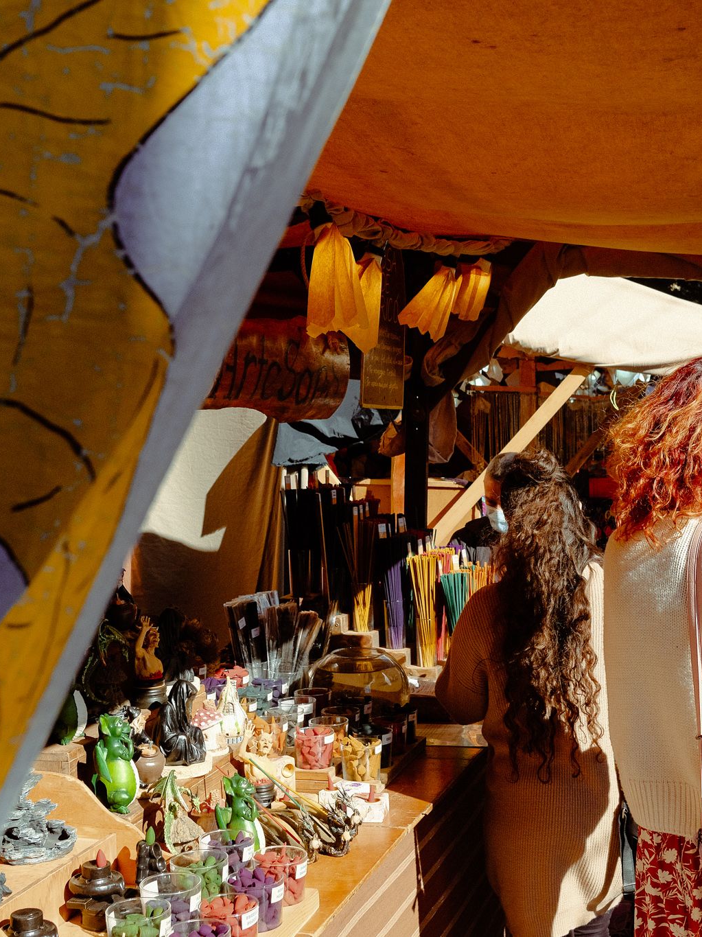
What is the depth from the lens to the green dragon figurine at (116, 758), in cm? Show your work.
Opposite edges: (108, 714), (122, 813)
True span parallel to the image plane ≈ 23.4 cm
Span in pixels = √((122 − 108)² + (813 − 714)²) = 100 px
Focal length ≈ 940 px
Depth = focal length × true span / span in pixels = 940 × 23.4 / 100 = 220.0 cm
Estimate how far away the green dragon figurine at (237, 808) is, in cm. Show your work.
Opposite edges: (238, 775), (256, 851)
True span parallel to the image plane ≈ 18.7 cm
Span in pixels = √((256 − 238)² + (851 − 775)²) = 78 px
Depth = focal length × true span / span in pixels = 940 × 18.7 / 78 = 225.4 cm
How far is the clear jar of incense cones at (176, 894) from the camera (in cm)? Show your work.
Opposite edges: (139, 895), (201, 895)
True span parallel to the image plane ≈ 12.2 cm
Span in pixels = 201 − 139 = 62 px
Depth = focal length × true span / span in pixels = 940 × 12.2 / 62 = 185.0 cm
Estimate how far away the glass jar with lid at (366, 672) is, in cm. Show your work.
Opposite edges: (310, 675), (407, 675)
True span parallel to the image plane ≈ 31.9 cm
Span in pixels = 407 − 310 = 97 px
Depth = focal length × true span / span in pixels = 940 × 31.9 / 97 = 309.1 cm
